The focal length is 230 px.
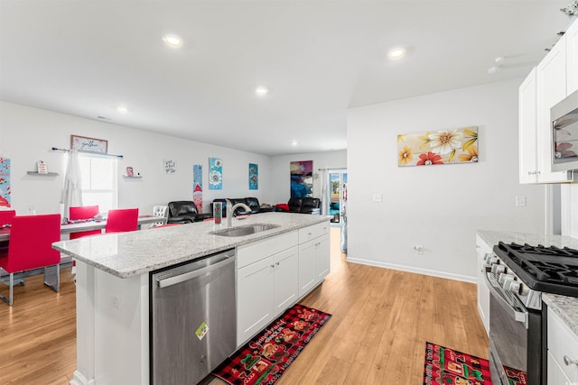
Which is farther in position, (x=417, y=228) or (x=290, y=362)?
(x=417, y=228)

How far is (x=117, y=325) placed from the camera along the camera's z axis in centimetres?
123

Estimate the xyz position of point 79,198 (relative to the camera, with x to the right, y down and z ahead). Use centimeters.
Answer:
(-379, 11, 416)

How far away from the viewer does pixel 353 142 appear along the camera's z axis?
3824 millimetres

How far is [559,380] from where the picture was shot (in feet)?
2.54

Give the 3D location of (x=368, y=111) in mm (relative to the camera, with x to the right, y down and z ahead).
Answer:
(1274, -1310, 3705)

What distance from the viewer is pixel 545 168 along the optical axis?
1472 mm

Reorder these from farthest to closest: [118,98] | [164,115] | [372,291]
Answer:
[164,115], [118,98], [372,291]

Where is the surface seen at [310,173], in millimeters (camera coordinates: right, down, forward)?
(776, -693, 8406)

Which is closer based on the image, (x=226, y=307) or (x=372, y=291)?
(x=226, y=307)

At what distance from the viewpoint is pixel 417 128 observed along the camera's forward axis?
3.35 m

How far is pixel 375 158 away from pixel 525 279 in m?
2.85

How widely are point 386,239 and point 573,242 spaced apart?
2012 millimetres

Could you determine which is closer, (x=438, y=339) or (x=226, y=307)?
(x=226, y=307)

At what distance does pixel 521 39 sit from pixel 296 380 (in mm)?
3364

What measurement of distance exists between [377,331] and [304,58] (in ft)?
8.83

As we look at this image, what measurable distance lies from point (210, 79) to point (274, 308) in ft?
8.78

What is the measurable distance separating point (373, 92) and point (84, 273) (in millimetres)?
3542

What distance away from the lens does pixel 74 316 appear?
7.50 ft

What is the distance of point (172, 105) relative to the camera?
363 centimetres

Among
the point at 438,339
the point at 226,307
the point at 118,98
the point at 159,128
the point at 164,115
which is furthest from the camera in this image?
the point at 159,128

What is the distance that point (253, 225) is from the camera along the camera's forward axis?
8.19ft

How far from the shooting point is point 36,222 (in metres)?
2.57
